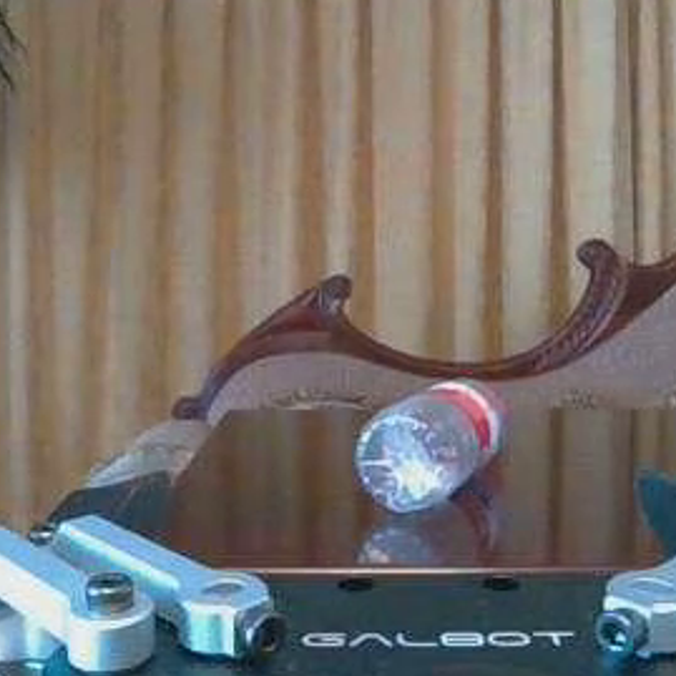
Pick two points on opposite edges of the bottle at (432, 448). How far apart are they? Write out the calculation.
True span ~ 6.3 cm
Edges: (407, 398), (455, 493)
Span in the image = sqrt((455 - 407)**2 + (493 - 398)**2) = 106 px
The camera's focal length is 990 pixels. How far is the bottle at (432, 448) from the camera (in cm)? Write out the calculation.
Depth = focal length * true span / span in the image = 990 * 6.3 / 106 = 58.8 cm
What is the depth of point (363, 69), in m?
2.63
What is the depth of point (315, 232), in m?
2.62
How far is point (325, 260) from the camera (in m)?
2.59
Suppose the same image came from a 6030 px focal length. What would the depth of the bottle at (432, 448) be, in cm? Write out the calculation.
Depth = focal length * true span / span in the image = 6030 * 6.3 / 106 = 358.4 cm
